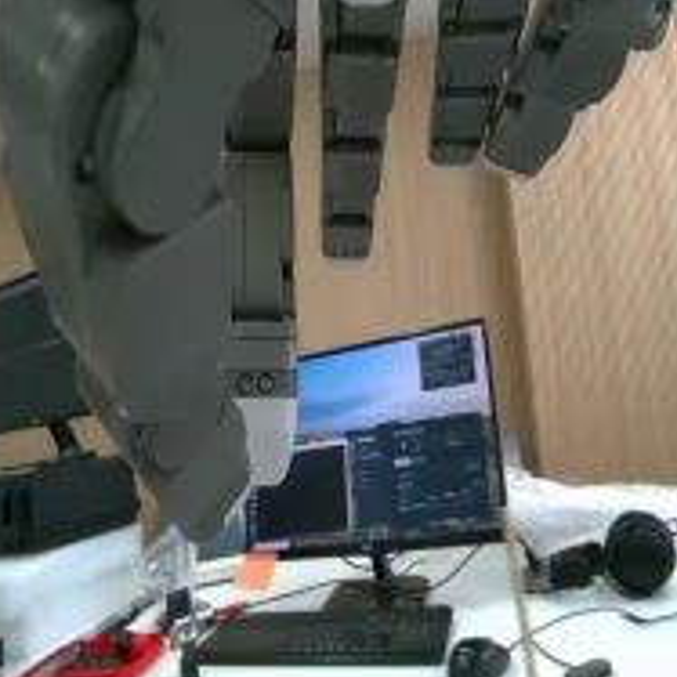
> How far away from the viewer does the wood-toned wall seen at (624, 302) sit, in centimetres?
It's about 230.0 centimetres away.
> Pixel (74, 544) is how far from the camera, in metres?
About 1.112 metres.
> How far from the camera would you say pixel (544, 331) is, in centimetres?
The camera is 236.0 centimetres from pixel (544, 331).
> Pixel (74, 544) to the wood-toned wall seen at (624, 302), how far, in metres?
Around 2.317 metres, point to point.
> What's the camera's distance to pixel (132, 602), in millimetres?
Close to 1242 millimetres.
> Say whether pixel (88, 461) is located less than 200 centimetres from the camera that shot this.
yes
